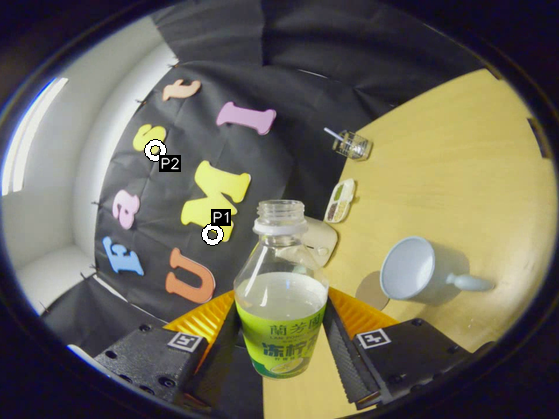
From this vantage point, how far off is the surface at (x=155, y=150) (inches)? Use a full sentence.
In this image, the depth of the surface at (x=155, y=150) is roughly 32.6 in.

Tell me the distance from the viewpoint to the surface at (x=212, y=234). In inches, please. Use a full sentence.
The surface at (x=212, y=234) appears at a camera distance of 33.1 in.

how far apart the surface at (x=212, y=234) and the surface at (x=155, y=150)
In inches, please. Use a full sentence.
In the real scene, the surface at (x=212, y=234) and the surface at (x=155, y=150) are separated by 24.8 in, point to point.

